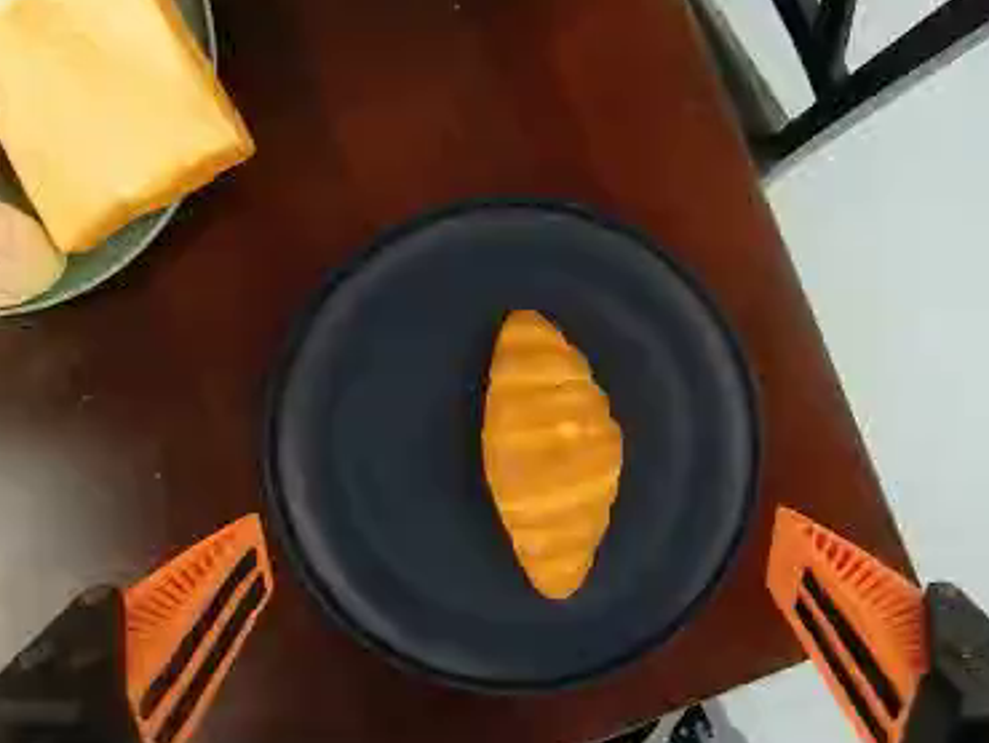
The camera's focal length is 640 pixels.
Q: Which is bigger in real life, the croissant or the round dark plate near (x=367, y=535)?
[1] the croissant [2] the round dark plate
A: [2]
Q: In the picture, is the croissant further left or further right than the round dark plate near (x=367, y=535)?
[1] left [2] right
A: [2]
